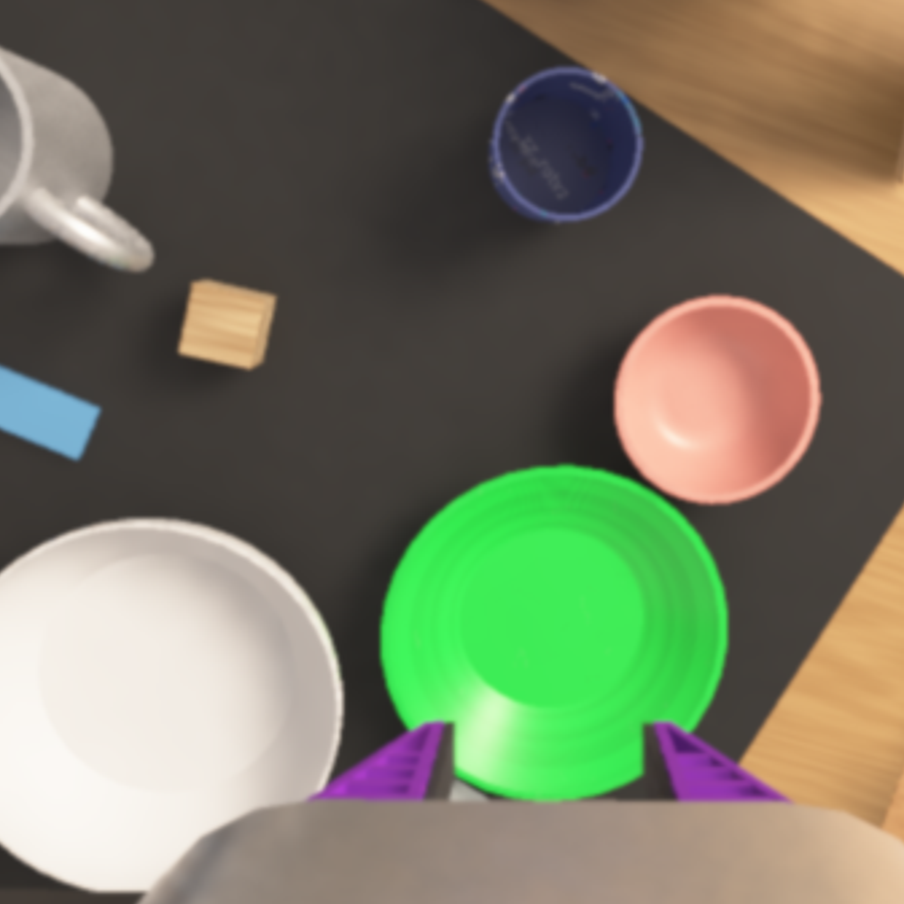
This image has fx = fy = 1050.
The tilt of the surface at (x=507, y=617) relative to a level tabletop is 0 degrees.
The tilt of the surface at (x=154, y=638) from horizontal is 0 degrees.
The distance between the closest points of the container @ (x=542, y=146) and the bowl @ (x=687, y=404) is 5 cm.
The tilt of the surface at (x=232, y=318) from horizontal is 0 degrees.
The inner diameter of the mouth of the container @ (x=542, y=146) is 5 cm.
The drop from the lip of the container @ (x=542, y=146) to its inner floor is 5 cm.
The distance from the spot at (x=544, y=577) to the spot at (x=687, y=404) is 9 cm.
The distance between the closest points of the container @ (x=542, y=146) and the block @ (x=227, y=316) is 10 cm.
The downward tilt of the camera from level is 79 degrees.
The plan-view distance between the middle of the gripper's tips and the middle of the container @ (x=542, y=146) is 11 cm.
